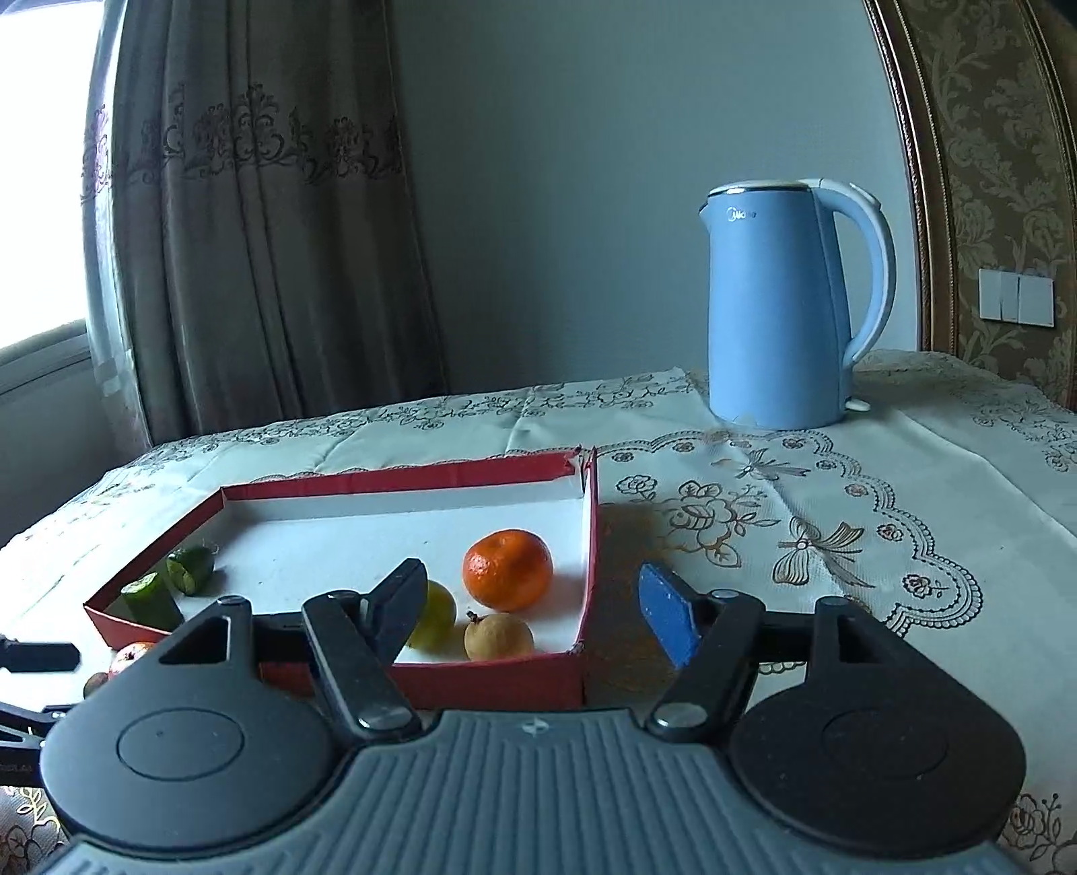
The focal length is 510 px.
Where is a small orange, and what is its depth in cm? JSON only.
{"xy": [506, 566], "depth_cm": 23.4}
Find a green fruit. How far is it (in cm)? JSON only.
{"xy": [435, 624], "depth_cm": 21.3}
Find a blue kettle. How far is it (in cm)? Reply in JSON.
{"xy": [787, 351], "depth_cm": 40.1}
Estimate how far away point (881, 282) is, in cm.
33.8
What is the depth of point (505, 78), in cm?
103.5
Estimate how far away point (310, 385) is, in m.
1.040
